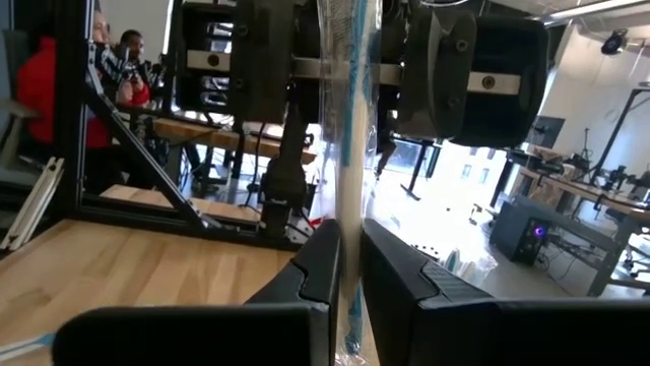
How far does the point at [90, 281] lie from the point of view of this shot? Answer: approximately 0.43 m
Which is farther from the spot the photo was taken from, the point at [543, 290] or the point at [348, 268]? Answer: the point at [543, 290]
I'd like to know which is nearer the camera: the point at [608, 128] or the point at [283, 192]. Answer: the point at [283, 192]
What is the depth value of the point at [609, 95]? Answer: approximately 3.49 m
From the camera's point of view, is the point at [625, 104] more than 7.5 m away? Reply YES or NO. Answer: NO
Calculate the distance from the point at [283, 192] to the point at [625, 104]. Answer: approximately 4.28 m
